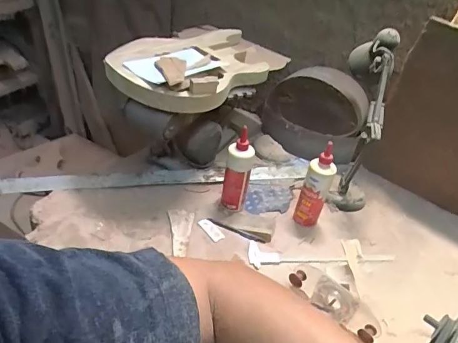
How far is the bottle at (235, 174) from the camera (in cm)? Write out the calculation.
Edge pixels: (245, 125), (233, 211)
True size ≈ 22.2 cm
Apparent size = √((245 - 233)² + (211 - 125)²) = 87 px
Focal length ≈ 390 px
Depth = focal length · true size / apparent size = 390 · 22.2 / 87 = 99.5 cm
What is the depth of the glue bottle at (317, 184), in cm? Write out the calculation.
Edge pixels: (331, 141), (304, 226)
True size ≈ 22.6 cm
Apparent size = √((331 - 304)² + (226 - 141)²) = 89 px
Depth = focal length · true size / apparent size = 390 · 22.6 / 89 = 99.0 cm
